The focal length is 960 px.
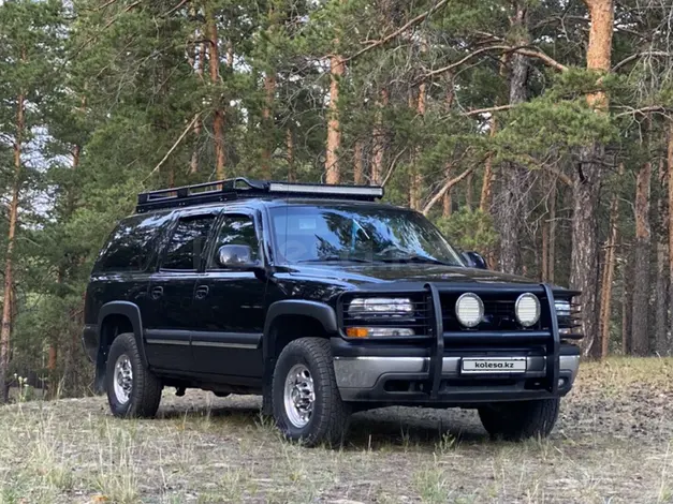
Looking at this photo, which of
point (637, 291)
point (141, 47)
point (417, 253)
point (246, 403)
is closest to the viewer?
point (417, 253)

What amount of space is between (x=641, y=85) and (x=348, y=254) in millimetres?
7542

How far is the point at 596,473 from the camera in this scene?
6.54 meters

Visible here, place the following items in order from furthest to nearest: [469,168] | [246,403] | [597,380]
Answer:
[469,168] → [597,380] → [246,403]

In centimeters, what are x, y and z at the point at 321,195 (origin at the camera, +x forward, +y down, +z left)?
(904, -53, 14)

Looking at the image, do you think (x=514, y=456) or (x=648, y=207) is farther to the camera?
(x=648, y=207)

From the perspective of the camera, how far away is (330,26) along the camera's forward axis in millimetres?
16047

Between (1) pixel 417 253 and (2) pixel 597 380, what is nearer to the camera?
(1) pixel 417 253

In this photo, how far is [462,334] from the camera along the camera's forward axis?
7.04 meters

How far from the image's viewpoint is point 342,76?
17.6 meters

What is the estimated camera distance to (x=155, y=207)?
1038cm

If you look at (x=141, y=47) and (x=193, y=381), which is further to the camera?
(x=141, y=47)

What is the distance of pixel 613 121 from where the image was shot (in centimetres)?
1401

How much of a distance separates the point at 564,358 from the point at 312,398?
2003mm

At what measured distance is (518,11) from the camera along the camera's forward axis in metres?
22.1

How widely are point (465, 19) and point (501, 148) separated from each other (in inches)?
109

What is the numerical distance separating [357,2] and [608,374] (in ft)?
22.8

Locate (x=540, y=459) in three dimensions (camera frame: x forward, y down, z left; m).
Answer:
(7.19, 1.56, -1.53)

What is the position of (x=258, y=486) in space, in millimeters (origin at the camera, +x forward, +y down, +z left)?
(5727, 1405, 469)

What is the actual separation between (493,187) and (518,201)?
54.0 feet

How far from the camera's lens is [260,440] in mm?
8045

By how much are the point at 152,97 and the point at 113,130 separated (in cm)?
143

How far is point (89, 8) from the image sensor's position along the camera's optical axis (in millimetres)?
22689
